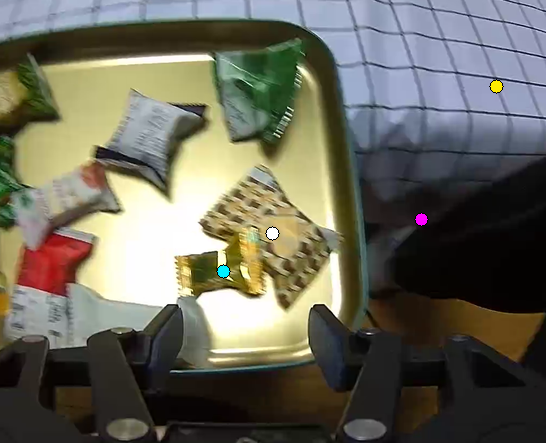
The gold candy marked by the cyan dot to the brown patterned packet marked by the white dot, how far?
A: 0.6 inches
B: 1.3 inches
B
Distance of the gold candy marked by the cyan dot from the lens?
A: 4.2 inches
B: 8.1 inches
B
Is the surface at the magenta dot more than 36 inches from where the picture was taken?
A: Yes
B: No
B
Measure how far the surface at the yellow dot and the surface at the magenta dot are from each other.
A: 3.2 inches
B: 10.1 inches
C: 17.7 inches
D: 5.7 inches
D
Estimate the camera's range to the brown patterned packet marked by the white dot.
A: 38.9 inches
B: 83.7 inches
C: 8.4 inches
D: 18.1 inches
C
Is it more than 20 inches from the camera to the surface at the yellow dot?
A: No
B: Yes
A
